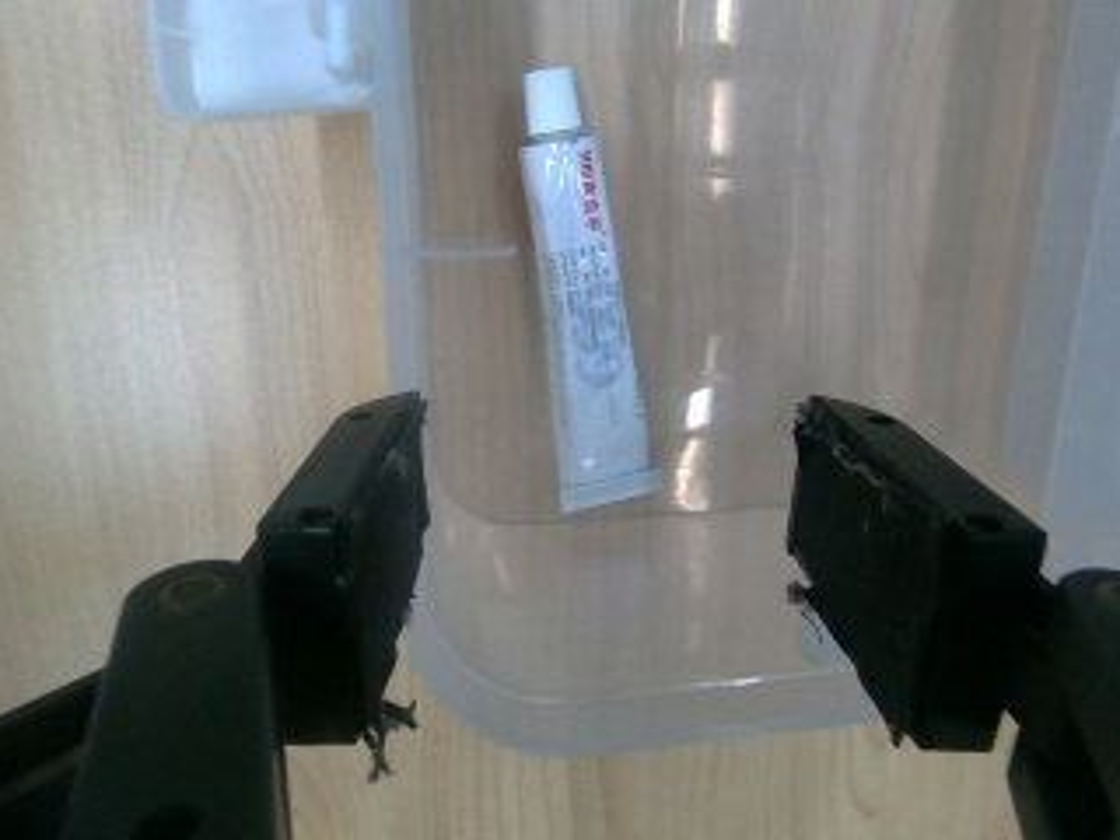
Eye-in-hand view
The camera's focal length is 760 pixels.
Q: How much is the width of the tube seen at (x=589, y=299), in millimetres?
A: Best guess: 22 mm.
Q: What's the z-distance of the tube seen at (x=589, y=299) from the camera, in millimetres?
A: 208 mm, roughly.
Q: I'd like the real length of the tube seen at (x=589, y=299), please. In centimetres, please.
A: around 12.2 cm
